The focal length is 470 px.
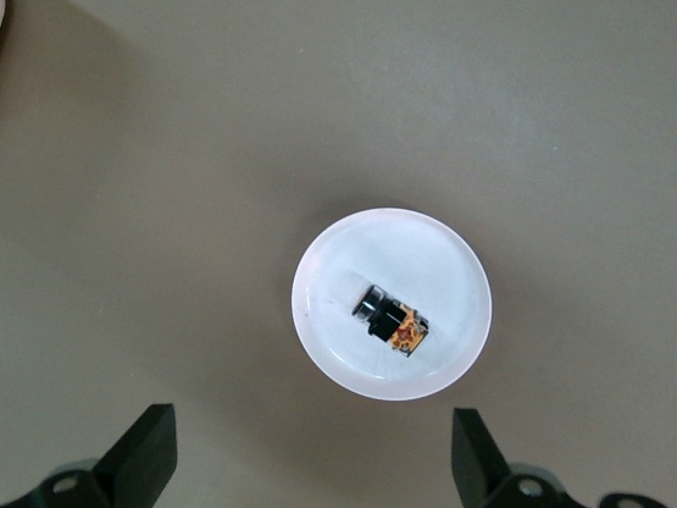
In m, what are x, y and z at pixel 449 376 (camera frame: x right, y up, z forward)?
(0.104, -0.115, 0.440)

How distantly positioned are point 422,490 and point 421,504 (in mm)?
17

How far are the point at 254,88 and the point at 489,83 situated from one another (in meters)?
0.21

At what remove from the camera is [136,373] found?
0.53 m

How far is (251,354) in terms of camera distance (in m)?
0.49

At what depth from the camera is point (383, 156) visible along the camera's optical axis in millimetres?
428

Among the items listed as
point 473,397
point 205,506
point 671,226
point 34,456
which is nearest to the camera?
point 671,226

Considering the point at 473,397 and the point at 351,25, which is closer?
the point at 351,25

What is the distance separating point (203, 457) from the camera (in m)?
0.53

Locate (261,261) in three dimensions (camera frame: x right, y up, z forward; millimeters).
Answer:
(-76, -8, 471)

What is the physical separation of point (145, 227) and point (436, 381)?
329 mm

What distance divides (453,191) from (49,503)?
1.234 feet

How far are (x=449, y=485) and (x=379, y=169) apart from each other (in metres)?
0.32

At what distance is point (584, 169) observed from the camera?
0.40 meters

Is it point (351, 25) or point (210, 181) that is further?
point (210, 181)

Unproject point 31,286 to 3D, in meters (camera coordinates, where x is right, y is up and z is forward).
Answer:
(-0.343, -0.036, 0.532)

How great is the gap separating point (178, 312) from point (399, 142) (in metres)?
0.29

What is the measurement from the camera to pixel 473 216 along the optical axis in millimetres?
422

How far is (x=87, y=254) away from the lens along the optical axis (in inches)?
20.07

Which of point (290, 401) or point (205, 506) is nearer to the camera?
point (290, 401)

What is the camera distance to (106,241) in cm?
50.2

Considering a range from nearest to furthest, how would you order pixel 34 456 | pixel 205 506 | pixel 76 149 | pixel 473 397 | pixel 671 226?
1. pixel 671 226
2. pixel 473 397
3. pixel 76 149
4. pixel 205 506
5. pixel 34 456

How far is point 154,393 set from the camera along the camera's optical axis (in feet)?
1.72
